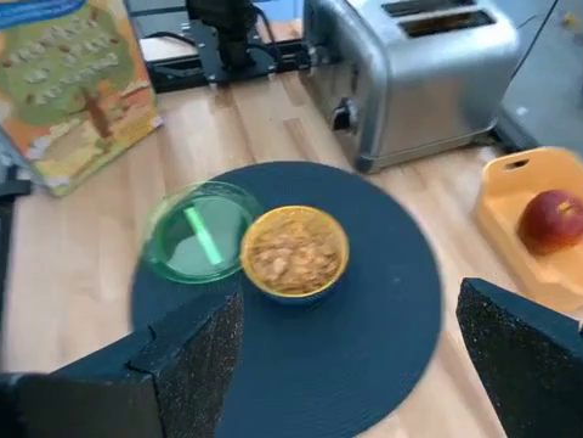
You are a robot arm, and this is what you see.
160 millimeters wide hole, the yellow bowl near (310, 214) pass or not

yes

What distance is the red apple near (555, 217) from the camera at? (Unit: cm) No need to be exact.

47 centimeters

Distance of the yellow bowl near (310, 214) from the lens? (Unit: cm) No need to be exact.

48 centimeters

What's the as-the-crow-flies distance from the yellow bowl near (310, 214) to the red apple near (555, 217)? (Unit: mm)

295 millimeters

